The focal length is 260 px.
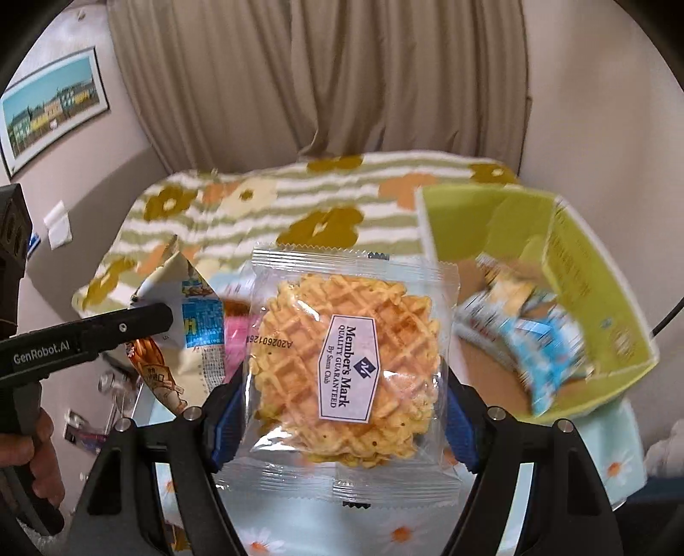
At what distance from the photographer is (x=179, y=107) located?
3.354 feet

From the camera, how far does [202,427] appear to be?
0.07m

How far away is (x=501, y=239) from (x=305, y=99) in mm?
1115

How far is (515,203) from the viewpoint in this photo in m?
0.33

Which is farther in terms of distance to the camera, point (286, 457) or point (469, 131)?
point (469, 131)

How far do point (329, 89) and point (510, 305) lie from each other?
4.211 ft

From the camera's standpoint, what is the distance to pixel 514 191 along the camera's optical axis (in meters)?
0.32

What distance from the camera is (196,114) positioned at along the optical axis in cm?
112.2

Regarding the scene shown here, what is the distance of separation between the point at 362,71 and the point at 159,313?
1.33 metres

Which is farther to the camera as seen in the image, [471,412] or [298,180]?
[298,180]

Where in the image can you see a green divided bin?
(599, 274)

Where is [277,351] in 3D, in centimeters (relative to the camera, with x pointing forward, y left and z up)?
(9.8, 2.5, -2.3)

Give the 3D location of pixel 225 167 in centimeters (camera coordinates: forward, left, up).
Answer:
(143.5, 75.4, 80.4)

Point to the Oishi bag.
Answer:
[188,317]

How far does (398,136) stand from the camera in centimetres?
118.6

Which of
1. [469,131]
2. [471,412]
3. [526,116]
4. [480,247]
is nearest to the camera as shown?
[471,412]

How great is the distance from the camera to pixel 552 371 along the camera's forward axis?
197mm

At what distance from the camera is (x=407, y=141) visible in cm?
120.4

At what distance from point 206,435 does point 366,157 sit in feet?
4.12
